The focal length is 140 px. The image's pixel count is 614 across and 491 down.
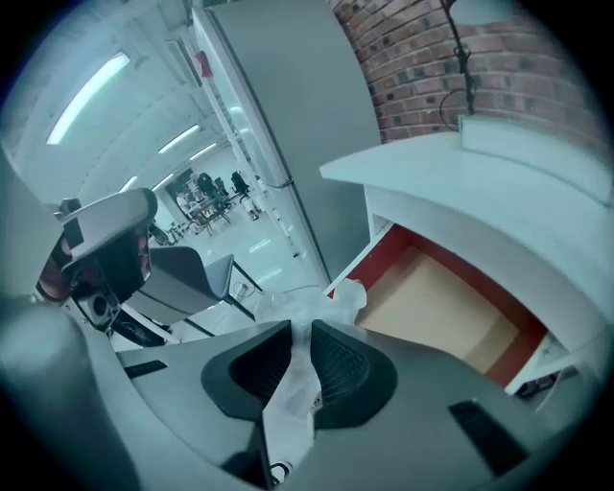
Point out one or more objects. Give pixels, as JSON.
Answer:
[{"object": "open drawer", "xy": [452, 307]}]

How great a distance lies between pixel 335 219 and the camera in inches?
26.79

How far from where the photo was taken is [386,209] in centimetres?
19.7

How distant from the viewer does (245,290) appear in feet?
4.247

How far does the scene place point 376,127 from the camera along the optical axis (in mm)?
506

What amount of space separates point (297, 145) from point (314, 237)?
1.304ft

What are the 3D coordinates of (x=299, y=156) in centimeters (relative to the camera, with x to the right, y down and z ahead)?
(-1.7, -33.7, 47.5)

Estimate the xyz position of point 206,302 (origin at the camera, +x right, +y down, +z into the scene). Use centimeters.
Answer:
(-42.9, 23.5, 54.5)

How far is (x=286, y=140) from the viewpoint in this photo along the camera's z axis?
0.428 meters

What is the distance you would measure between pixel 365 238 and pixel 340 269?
0.820 ft

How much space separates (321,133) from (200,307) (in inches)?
34.93

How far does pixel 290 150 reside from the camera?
45.0 centimetres

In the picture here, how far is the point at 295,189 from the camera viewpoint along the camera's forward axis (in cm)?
53.6

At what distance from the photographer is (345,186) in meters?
0.610

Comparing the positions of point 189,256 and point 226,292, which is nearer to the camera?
point 189,256

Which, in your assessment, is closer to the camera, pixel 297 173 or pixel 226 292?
pixel 297 173

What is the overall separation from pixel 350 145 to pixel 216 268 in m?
0.922
